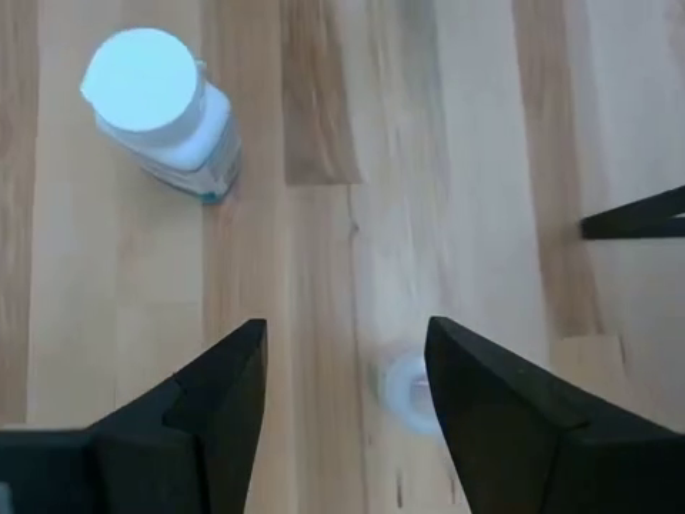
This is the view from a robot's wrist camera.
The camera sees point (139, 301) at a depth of 22.6 cm.
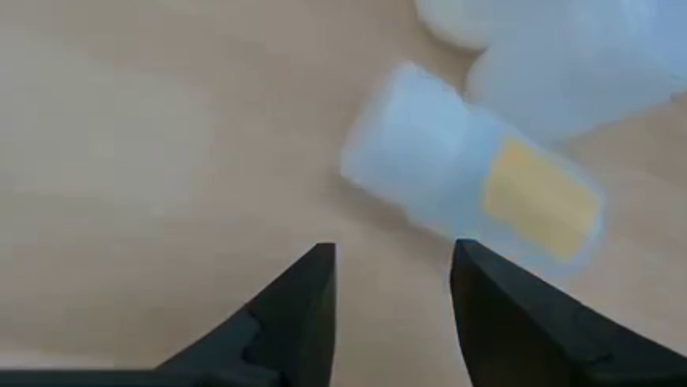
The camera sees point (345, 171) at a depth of 13.5 cm.
